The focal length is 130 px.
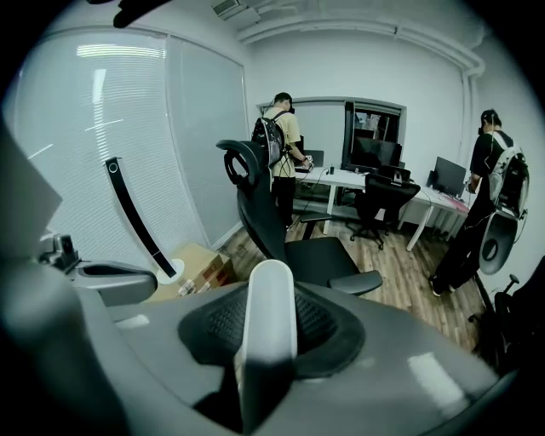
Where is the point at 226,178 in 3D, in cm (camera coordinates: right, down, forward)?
(-57.9, -50.8, 152.8)

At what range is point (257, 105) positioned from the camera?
65.20 inches

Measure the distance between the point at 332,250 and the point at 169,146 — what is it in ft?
5.050

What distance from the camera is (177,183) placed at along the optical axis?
0.968 m

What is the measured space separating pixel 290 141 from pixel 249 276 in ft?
4.690

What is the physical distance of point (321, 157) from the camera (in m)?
1.657

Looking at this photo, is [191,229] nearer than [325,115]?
Yes

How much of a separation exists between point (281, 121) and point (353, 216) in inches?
68.43

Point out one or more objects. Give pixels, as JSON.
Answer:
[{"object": "white handle", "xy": [268, 317]}]

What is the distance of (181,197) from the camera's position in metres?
1.035

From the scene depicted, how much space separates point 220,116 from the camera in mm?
1179

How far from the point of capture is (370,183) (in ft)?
3.300

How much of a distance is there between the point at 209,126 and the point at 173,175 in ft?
2.160

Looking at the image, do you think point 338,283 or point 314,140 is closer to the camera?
point 338,283

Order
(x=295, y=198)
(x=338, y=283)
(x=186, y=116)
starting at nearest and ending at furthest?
(x=338, y=283)
(x=186, y=116)
(x=295, y=198)

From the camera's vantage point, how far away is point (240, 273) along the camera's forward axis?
1237 mm

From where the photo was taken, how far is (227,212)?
165.3 centimetres

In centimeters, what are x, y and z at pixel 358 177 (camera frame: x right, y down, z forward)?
(102.9, -49.8, 135.0)
